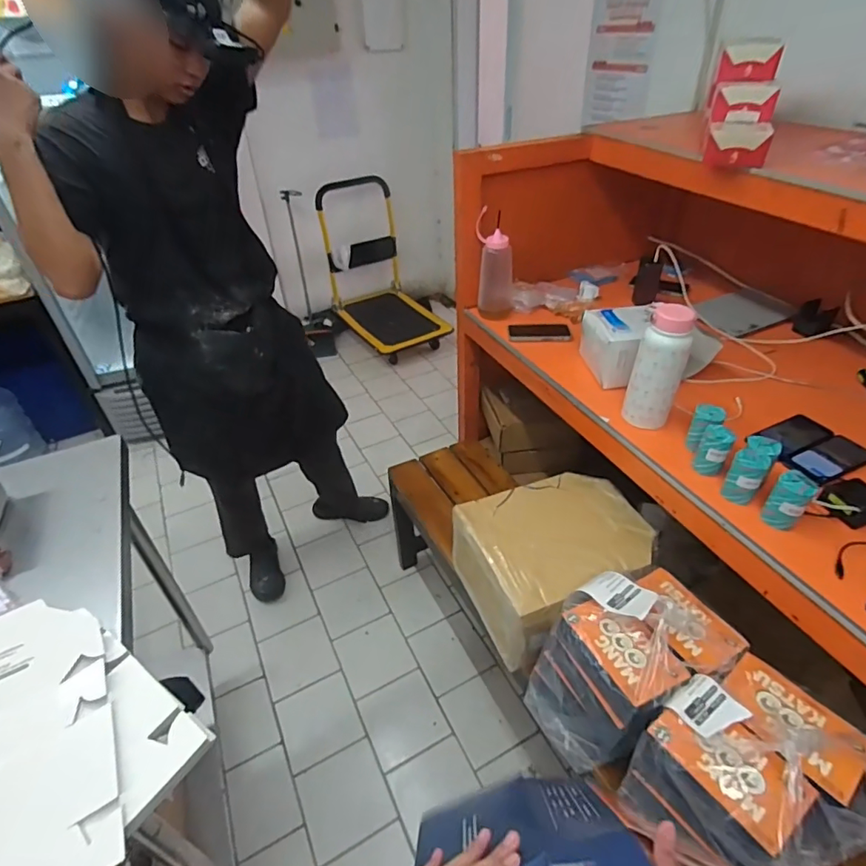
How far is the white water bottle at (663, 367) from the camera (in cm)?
97.0
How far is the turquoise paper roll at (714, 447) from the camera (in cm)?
90.2
